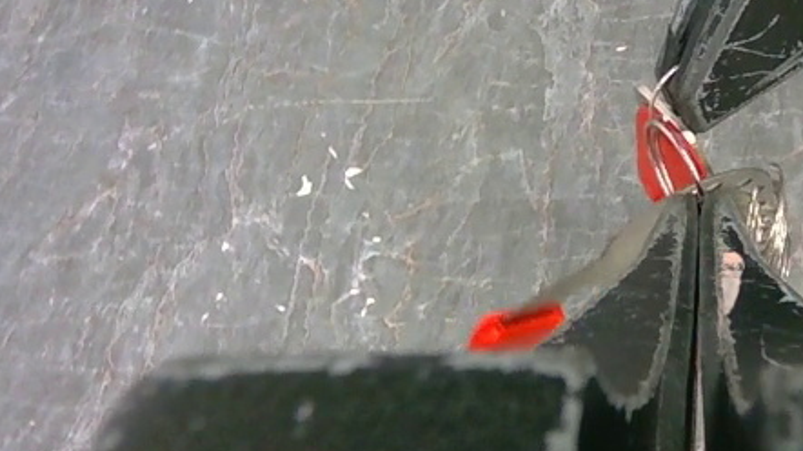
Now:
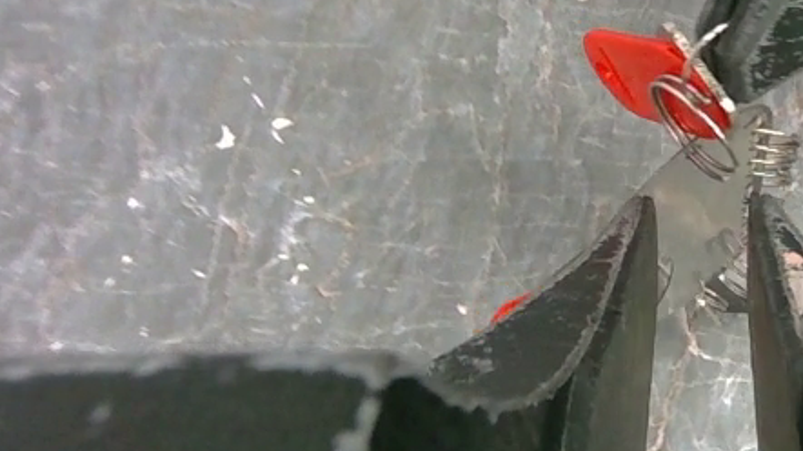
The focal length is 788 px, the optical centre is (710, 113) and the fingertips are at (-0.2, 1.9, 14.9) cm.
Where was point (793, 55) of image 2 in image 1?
[738, 89]
